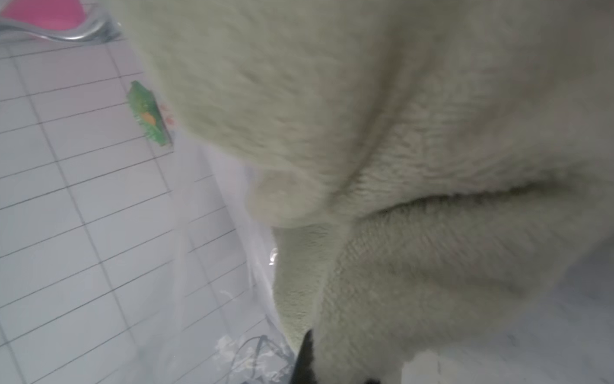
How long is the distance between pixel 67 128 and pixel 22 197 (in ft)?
0.49

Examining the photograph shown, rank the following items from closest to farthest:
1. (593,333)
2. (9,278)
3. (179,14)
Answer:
(179,14) < (593,333) < (9,278)

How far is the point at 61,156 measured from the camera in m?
0.67

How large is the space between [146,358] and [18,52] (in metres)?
0.66

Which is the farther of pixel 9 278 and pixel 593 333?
pixel 9 278

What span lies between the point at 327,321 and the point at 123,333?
2.503ft

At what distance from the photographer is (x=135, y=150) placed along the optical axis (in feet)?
2.36

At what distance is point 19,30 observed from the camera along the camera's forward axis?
1.624 feet

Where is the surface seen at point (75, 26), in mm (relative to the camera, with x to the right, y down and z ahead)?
(-388, -263, 524)

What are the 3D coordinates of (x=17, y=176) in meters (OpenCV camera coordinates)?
(-0.572, -0.032, 0.642)

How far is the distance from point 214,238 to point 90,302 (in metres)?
0.26

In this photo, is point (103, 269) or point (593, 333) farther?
point (103, 269)

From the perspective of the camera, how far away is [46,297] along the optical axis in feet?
2.09

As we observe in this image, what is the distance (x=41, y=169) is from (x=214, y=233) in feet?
1.18

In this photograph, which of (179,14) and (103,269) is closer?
(179,14)

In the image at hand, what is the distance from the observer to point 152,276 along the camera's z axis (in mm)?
707

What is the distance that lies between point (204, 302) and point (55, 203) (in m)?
0.36

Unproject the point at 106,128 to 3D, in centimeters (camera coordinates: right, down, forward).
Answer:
(-44.9, -13.7, 70.3)

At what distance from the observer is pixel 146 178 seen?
0.72 meters

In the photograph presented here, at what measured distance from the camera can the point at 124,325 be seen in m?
0.68

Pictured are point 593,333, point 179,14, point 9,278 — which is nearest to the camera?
point 179,14

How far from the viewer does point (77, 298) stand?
654 millimetres

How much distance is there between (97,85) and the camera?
0.71m
